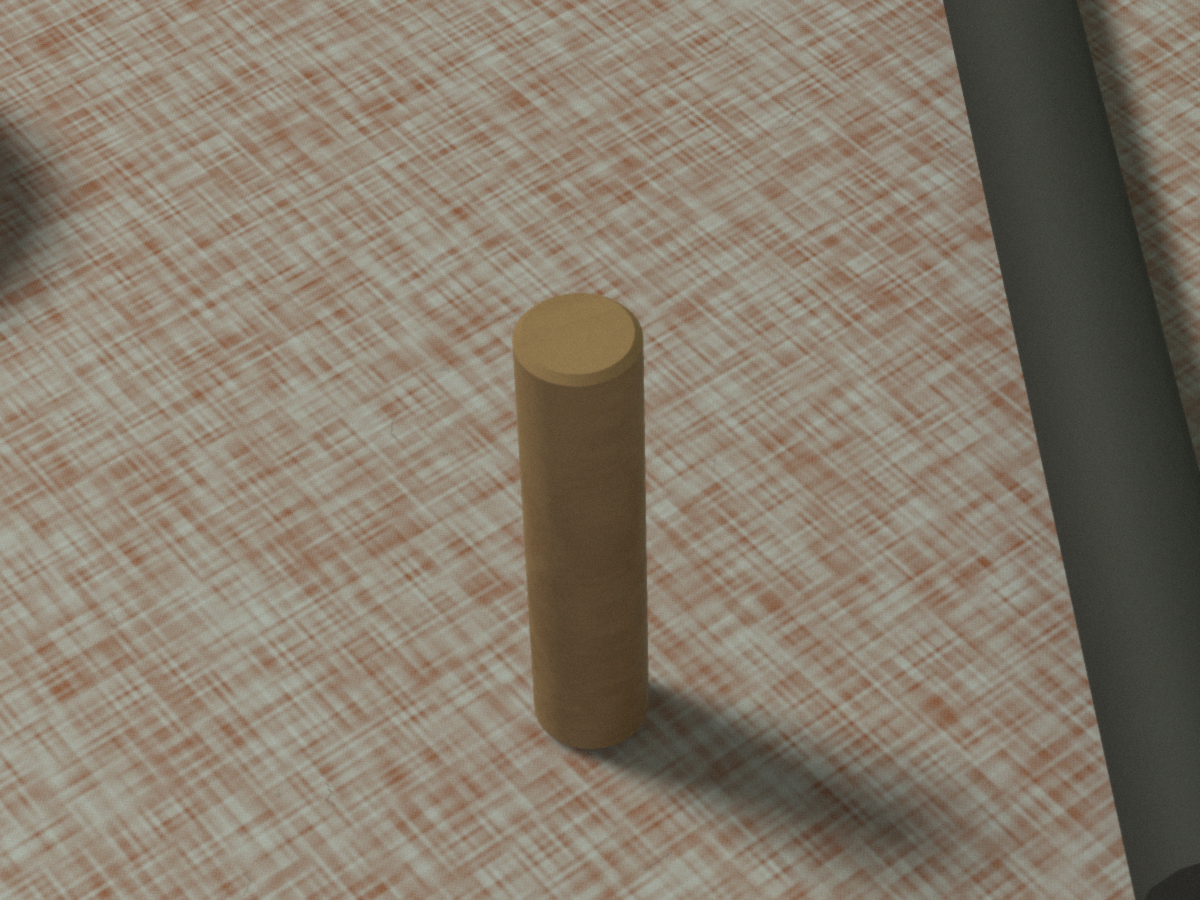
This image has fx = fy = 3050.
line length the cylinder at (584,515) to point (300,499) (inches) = 4
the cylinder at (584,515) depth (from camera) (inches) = 17
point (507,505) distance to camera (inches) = 20
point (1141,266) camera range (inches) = 21
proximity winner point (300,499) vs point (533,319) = point (533,319)
